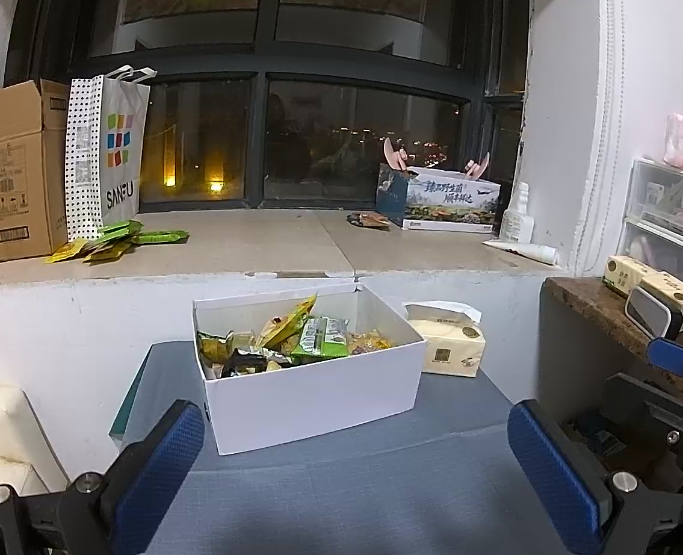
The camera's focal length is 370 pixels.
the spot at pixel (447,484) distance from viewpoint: 381 mm.
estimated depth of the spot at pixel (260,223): 943 mm.
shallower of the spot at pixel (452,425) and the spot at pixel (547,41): The spot at pixel (452,425).
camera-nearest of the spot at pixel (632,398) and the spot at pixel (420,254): The spot at pixel (632,398).
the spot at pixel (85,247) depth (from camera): 658 mm.
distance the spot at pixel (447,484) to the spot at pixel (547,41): 1077 mm.
